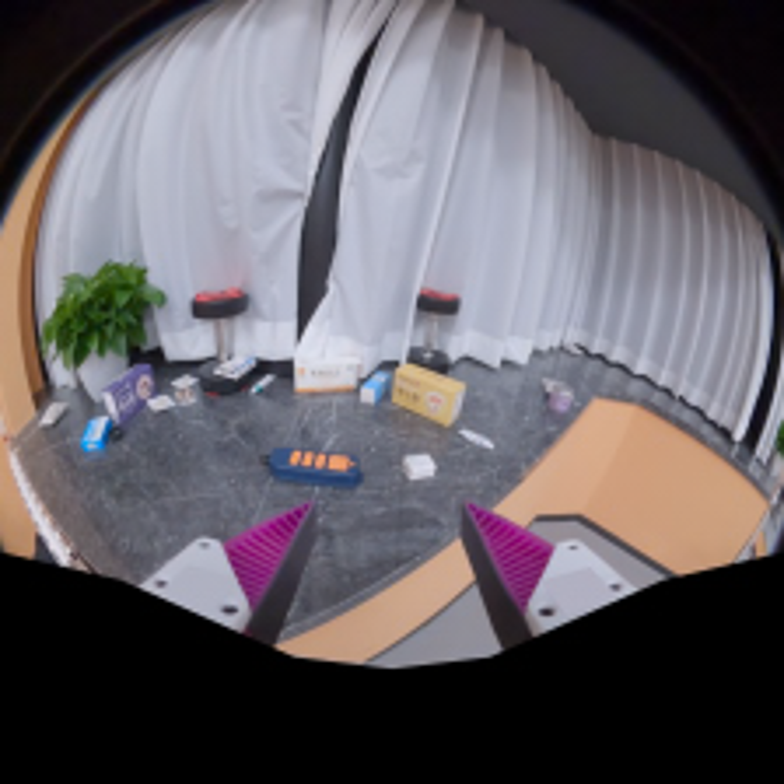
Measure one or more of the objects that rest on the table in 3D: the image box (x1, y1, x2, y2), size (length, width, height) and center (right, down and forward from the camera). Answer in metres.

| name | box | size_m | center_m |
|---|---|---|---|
| dark blue power strip | [266, 448, 364, 490] | [0.176, 0.059, 0.034] | [-0.141, 0.144, 0.542] |
| small white box | [402, 455, 438, 480] | [0.063, 0.036, 0.021] | [0.054, 0.152, 0.591] |

